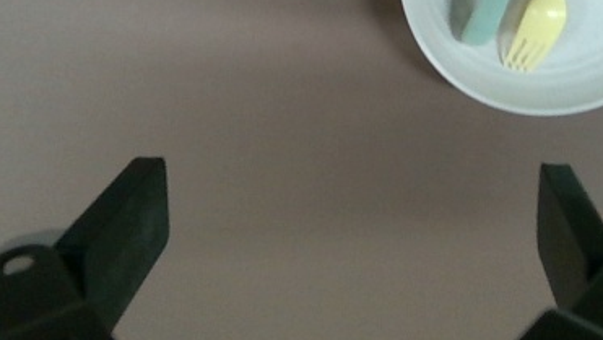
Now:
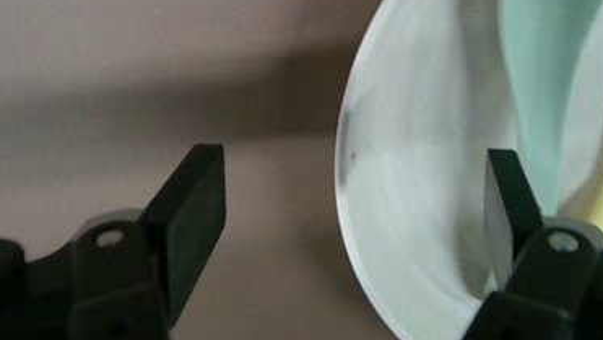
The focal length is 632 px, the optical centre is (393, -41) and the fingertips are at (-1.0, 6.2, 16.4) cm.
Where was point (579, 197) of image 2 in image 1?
out of view
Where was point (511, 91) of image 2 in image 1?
out of view
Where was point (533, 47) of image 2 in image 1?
out of view
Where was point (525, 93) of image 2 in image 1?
out of view
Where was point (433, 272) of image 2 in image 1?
[436, 15]
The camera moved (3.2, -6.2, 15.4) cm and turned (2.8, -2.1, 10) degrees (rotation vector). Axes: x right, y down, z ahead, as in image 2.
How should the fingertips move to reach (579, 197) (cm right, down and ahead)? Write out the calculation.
Match in image 1: out of view, so can't triangulate
Depth ≈ 22.4 cm
Right of the camera = (x - centre x) * depth / focal length = (579 - 393) * 22.4 / 632 = 6.6 cm
Down from the camera = (y - centre y) * depth / focal length = (197 - (-41)) * 22.4 / 632 = 8.4 cm
Offset = (right, down, depth) - fingertips = (6.6, 8.4, 22.4) - (-1.0, 6.2, 16.4) = (7.6, 2.2, 6.0) cm
Between the fingers? no
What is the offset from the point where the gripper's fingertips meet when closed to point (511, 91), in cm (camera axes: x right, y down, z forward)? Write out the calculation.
Match in image 1: out of view, so can't triangulate
Depth ≈ 19.4 cm
Right of the camera = (x - centre x) * depth / focal length = (511 - 393) * 19.4 / 632 = 3.6 cm
Down from the camera = (y - centre y) * depth / focal length = (91 - (-41)) * 19.4 / 632 = 4.1 cm
Offset = (right, down, depth) - fingertips = (3.6, 4.1, 19.4) - (-1.0, 6.2, 16.4) = (4.6, -2.1, 3.0) cm
Between the fingers? no
